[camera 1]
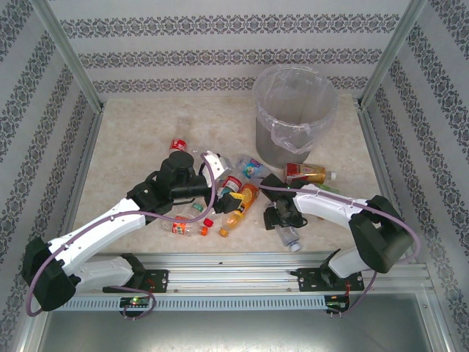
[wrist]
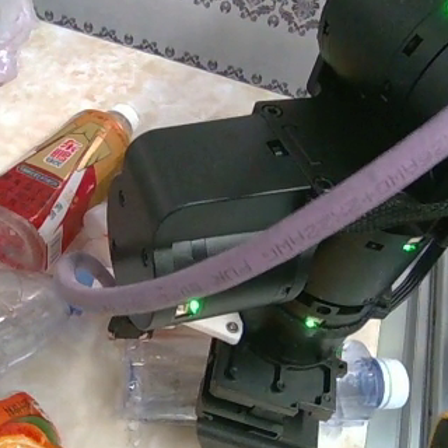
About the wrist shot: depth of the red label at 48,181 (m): 0.40
